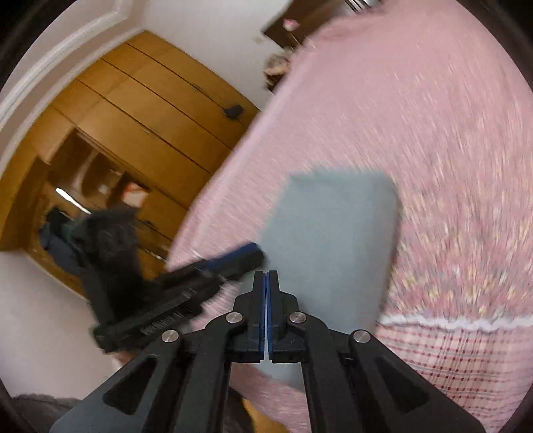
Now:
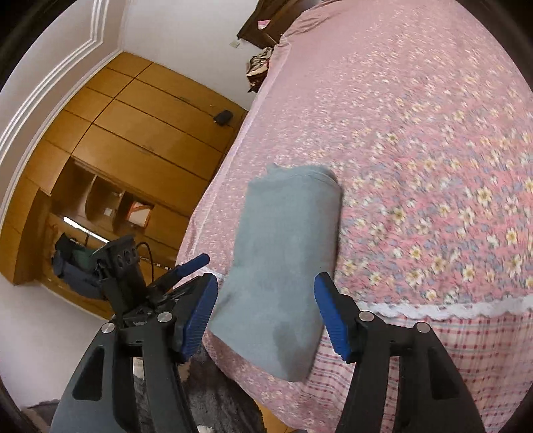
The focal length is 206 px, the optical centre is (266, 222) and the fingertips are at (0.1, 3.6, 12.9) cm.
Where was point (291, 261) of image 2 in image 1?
[337, 269]
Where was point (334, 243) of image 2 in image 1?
[390, 256]
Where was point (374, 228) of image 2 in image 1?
[437, 245]
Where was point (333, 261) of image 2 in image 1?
[387, 274]
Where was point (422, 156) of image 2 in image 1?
[478, 185]
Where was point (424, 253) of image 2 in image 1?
[478, 273]
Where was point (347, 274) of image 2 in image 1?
[407, 289]
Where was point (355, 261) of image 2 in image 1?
[417, 276]
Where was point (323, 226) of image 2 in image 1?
[381, 237]
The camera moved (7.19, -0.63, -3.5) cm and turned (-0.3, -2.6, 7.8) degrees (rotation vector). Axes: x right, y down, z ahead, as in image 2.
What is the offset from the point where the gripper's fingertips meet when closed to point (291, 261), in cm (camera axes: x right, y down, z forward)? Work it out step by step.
In image 1: (337, 269)
Lens distortion: too large to triangulate
Depth ≈ 20.8 cm
Right of the camera ≈ 2.5 cm
Down from the camera ≈ 4.1 cm
From the fingertips = (right, down, depth) - fingertips = (2.5, 4.1, 20.8) - (0.1, 3.6, 12.9) = (2.4, 0.5, 7.9) cm
Between the fingers? no
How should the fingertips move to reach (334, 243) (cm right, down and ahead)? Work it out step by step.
In image 1: (390, 256)
Lens distortion: too large to triangulate
Depth ≈ 21.2 cm
Right of the camera ≈ 7.3 cm
Down from the camera ≈ 2.3 cm
From the fingertips = (right, down, depth) - fingertips = (7.3, 2.3, 21.2) - (0.1, 3.6, 12.9) = (7.2, -1.3, 8.3) cm
Between the fingers? no
